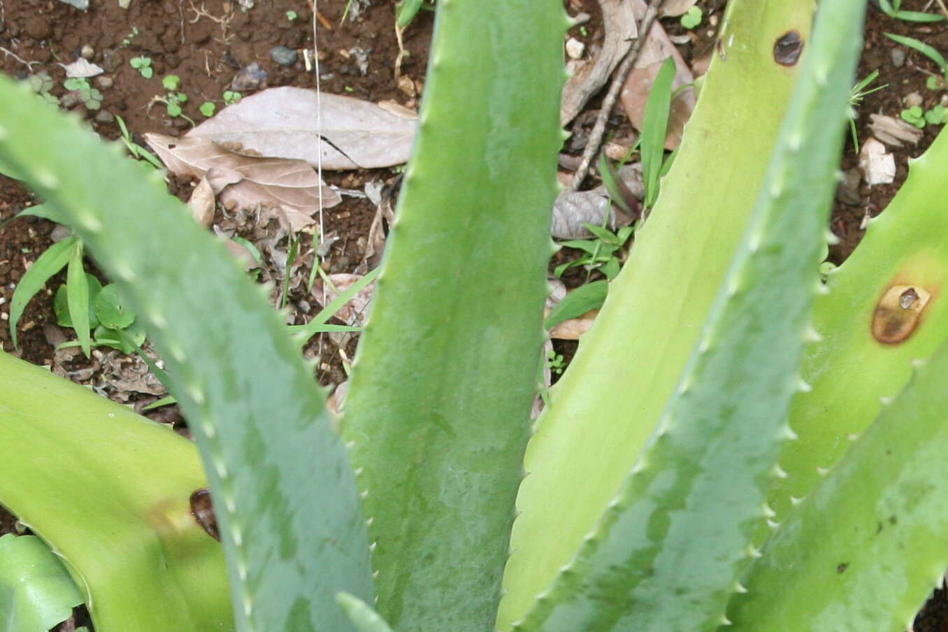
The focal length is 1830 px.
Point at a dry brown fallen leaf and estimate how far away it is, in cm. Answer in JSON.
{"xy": [242, 180], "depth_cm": 78.5}
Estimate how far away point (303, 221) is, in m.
0.787
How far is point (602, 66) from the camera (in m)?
0.812
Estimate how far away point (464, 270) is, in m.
0.508
